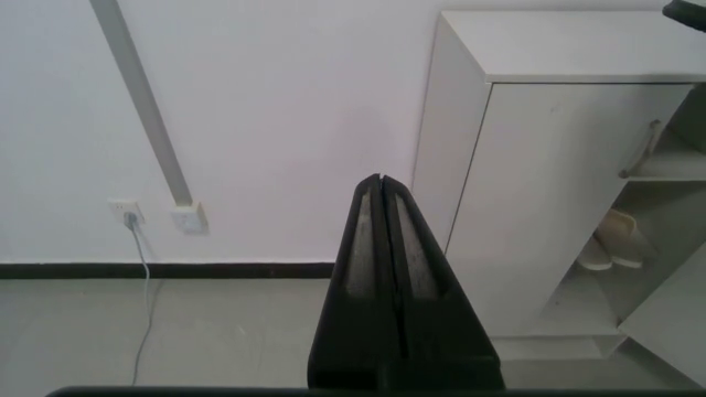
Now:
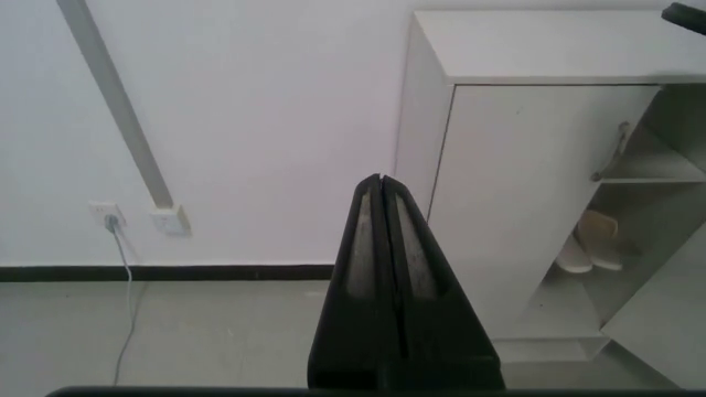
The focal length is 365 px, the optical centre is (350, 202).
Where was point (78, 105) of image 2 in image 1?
[103, 103]
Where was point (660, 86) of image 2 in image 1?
[693, 85]
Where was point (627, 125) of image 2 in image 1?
[658, 123]
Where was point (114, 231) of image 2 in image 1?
[132, 228]
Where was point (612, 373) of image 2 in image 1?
[628, 371]
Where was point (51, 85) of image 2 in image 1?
[78, 84]
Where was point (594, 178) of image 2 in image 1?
[621, 175]
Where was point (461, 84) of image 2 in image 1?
[499, 82]
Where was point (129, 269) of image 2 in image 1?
[147, 267]
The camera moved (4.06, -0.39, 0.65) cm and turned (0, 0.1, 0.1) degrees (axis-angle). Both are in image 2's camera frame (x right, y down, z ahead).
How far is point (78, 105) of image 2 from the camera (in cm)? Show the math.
Same point in image 1: (103, 103)
Lens distortion: small
Without the rotation = (103, 103) rotated by (0, -0.1, -0.1) degrees = (102, 103)
Disparity in x = 102 - 78 = 24 px
Pixels from centre = 102 - 350 = -248 px
Depth = (focal length · move right - pixels from centre · move ahead) / disparity = (365 · 4.06 - (-248) · 0.65) / 24 = (1481.9 - (-161.2)) / 24 = 1643.1 / 24 = 68.5 cm
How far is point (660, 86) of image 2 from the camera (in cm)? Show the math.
Same point in image 1: (693, 85)
Lens distortion: small
Without the rotation = (693, 85) rotated by (0, -0.1, -0.1) degrees = (692, 85)
Disparity in x = 692 - 660 = 32 px
Pixels from centre = 692 - 350 = 342 px
Depth = (focal length · move right - pixels from centre · move ahead) / disparity = (365 · 4.06 - 342 · 0.65) / 32 = (1481.9 - 222.3) / 32 = 1259.6 / 32 = 39.4 cm
